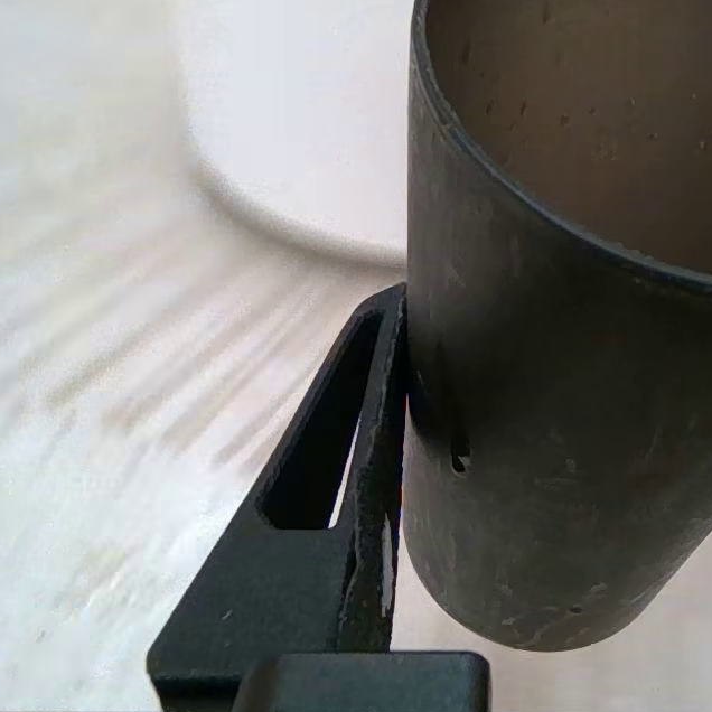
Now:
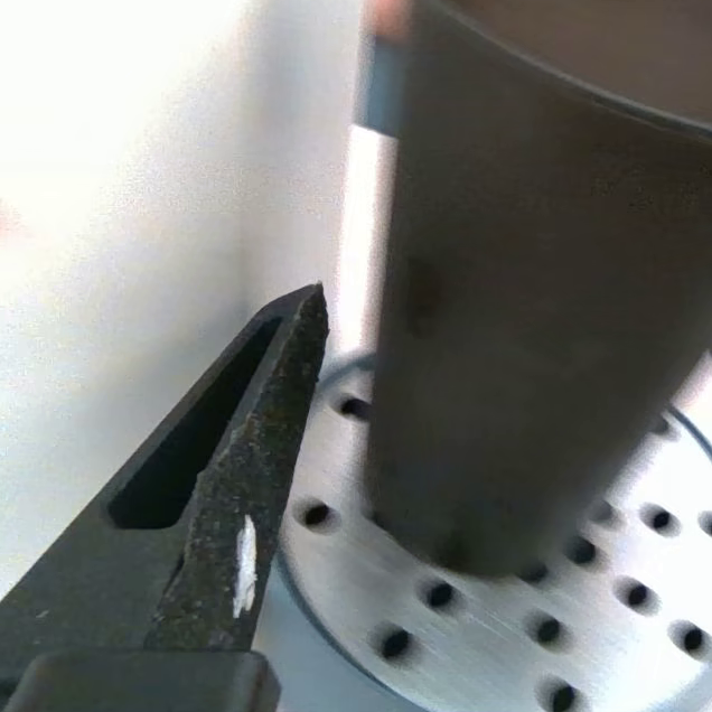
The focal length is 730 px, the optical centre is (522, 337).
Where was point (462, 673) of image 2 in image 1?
hidden
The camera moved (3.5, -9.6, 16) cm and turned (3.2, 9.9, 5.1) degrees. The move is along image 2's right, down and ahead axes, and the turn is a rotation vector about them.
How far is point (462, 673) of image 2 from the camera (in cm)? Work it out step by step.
Match in image 1: hidden, so can't triangulate
Depth by eye ~ 15.2 cm
